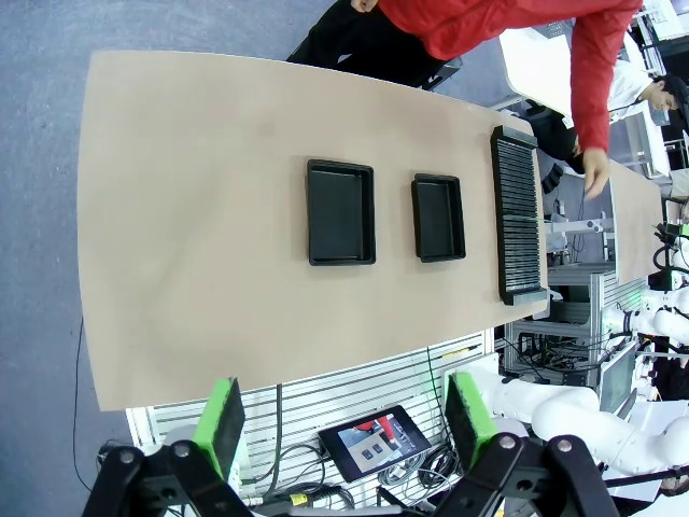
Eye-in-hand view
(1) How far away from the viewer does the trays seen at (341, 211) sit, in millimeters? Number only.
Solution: 730
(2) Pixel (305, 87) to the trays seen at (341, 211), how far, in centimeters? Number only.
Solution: 25.2
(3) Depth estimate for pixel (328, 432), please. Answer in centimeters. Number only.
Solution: 85.7
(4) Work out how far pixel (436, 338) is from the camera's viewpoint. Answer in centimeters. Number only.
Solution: 86.0
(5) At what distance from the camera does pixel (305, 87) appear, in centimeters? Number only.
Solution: 69.0
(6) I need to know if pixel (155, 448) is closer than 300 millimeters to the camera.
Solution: no
